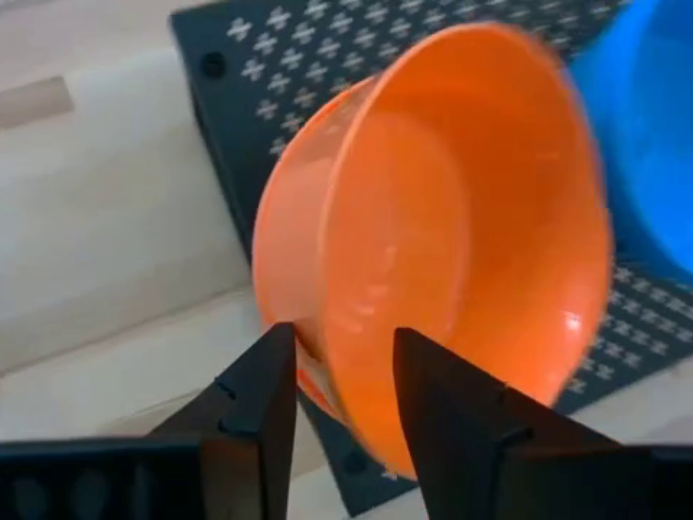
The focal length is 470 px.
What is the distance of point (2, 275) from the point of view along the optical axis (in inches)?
10.76

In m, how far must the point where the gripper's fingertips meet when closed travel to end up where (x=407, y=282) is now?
0.069

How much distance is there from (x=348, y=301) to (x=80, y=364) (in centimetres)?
22.2

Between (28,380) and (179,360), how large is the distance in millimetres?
95

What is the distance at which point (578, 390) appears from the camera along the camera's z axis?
0.740 feet

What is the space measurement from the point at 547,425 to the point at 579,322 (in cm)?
11.3

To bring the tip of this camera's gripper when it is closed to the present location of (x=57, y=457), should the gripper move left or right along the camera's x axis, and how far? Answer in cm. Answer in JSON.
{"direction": "left", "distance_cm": 2.3}

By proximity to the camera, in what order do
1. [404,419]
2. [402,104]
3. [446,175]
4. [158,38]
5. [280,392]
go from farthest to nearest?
[158,38]
[446,175]
[402,104]
[404,419]
[280,392]

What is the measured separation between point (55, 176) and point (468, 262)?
0.255m

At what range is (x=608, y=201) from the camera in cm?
16.7

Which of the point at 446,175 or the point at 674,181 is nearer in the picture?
the point at 446,175

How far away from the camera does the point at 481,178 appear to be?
17.6cm

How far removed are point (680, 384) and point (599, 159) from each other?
0.349 m

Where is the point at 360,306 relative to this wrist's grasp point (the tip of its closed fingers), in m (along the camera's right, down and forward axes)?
(0.003, -0.004, 0.052)

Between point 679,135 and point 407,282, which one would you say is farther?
point 679,135

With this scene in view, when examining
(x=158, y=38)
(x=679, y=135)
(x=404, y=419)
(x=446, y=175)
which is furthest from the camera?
(x=158, y=38)

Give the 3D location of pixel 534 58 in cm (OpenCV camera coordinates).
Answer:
(5.4, -5.8, 13.8)

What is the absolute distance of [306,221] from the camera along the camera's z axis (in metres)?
0.110

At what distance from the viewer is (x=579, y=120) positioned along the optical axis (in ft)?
0.501

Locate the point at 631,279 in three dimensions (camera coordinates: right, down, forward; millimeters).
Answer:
(135, 9, 232)

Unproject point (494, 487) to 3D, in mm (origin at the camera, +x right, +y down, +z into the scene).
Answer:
(20, 30, 63)

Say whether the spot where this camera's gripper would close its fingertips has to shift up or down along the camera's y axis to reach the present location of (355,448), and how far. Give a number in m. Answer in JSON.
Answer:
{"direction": "down", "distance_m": 0.059}

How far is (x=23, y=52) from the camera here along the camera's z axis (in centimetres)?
27.2

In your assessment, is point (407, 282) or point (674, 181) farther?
point (674, 181)

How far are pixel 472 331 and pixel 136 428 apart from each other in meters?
0.236

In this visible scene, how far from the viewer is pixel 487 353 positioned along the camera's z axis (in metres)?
0.176

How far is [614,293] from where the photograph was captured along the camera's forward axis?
230 mm
